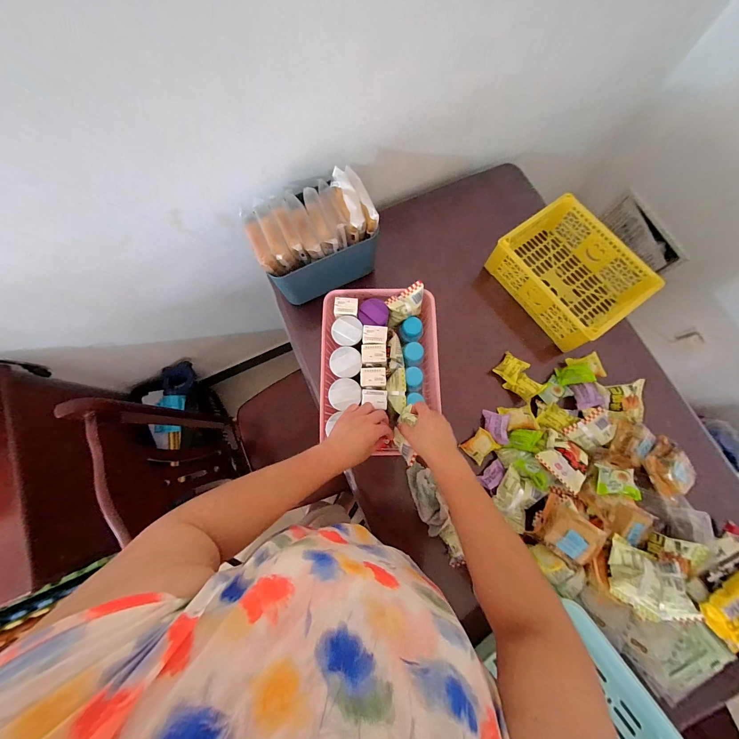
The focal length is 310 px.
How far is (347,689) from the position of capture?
0.224m

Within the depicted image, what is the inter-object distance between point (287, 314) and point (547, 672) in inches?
28.40

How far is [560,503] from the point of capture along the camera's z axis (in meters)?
0.606

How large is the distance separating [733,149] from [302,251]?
4.103 ft

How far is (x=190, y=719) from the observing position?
0.550 feet

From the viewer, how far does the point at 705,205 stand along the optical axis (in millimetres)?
977

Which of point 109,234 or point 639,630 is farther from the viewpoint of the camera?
point 109,234

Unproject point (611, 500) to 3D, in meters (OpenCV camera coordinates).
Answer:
(0.460, 0.249, 0.591)

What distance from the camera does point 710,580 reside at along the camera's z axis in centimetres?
58.3

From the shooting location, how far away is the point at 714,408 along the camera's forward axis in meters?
1.091

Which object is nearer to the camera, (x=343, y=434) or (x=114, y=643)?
(x=114, y=643)

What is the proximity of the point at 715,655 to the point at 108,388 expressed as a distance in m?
1.674

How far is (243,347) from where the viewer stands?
140.8 centimetres

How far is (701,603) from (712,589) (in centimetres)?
3.4

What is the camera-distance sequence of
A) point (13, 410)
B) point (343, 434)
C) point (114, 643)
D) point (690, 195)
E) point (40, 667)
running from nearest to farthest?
point (40, 667)
point (114, 643)
point (343, 434)
point (13, 410)
point (690, 195)

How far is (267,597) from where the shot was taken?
0.834 feet

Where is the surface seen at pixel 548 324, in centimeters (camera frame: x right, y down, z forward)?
(42.4, -10.6, 73.7)

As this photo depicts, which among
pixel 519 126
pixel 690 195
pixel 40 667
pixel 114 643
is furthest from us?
pixel 690 195

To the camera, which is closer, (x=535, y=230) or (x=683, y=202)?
(x=535, y=230)

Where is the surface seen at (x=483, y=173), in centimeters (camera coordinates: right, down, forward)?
(32.1, -54.9, 87.1)

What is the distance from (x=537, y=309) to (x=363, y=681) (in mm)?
747

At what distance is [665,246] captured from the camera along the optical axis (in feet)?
3.593

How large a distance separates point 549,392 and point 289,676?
662 millimetres
